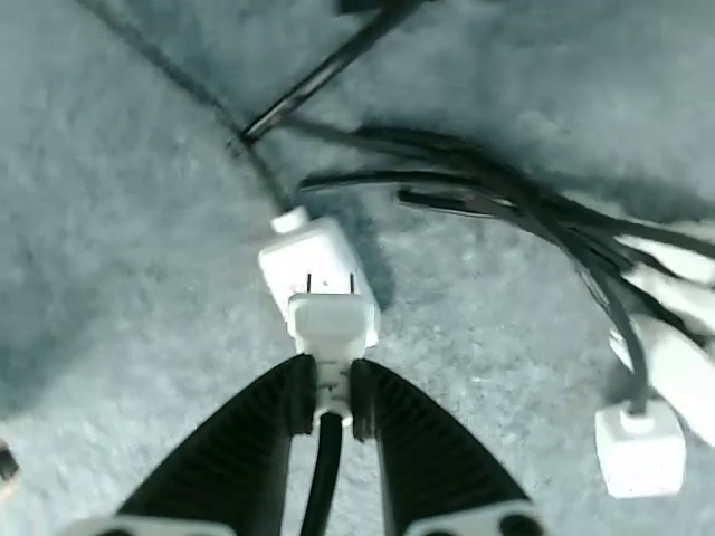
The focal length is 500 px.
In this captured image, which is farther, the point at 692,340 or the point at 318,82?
the point at 692,340

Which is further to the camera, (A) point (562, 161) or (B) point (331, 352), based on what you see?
(A) point (562, 161)

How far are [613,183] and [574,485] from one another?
0.478 ft

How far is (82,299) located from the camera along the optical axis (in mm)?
201

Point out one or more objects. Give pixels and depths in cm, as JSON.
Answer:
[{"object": "white outlet socket", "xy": [310, 259], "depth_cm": 17.5}]

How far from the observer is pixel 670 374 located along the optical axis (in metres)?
0.183

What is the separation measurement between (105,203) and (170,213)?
23 mm

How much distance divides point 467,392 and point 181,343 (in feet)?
0.402

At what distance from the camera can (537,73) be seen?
0.544 feet

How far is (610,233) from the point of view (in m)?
0.176

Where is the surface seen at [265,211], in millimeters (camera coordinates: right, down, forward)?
(-39, -21, 186)

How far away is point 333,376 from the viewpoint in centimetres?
12.2

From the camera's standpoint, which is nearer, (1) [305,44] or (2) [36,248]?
(1) [305,44]

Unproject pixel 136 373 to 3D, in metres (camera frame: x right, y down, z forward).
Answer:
(-0.100, 0.045, 0.216)

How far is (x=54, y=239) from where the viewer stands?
0.191m

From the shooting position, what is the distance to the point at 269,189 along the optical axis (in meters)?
0.182

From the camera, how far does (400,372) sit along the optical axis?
0.213m

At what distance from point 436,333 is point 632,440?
0.082 metres
